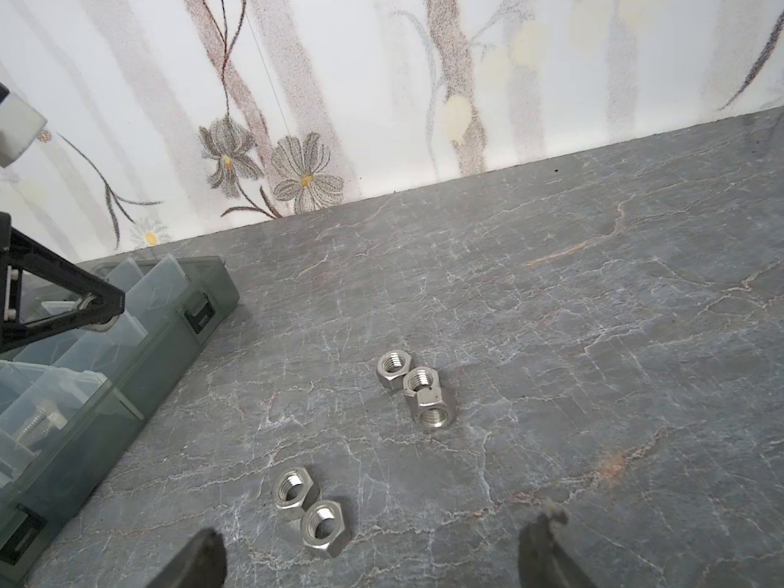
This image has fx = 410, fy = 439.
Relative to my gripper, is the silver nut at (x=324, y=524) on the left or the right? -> Left
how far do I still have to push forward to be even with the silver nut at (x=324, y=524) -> 9.9 cm
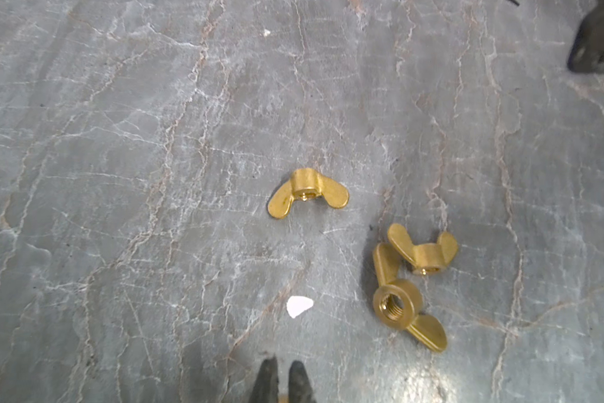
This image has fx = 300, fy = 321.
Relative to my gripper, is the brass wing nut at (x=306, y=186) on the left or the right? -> Right
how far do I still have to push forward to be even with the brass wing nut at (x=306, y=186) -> 6.7 cm
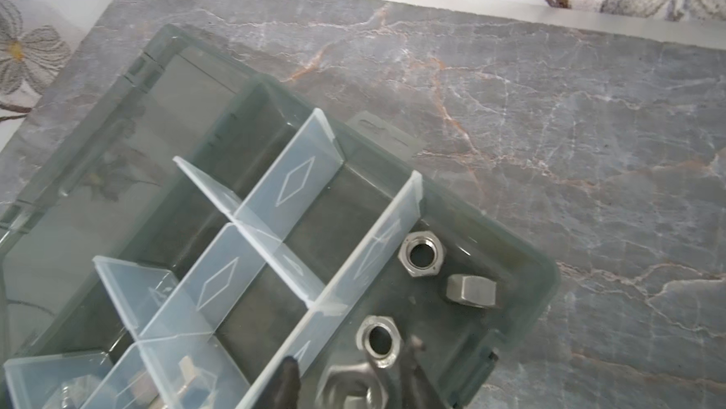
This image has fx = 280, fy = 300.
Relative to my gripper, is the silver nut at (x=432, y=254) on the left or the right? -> Right
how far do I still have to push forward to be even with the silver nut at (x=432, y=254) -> 7.5 cm
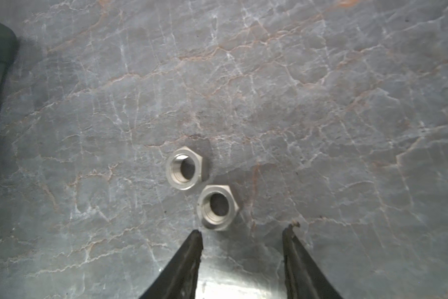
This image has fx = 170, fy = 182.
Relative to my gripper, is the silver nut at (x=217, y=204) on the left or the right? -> Left
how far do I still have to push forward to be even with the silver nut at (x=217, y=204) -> 1.9 cm
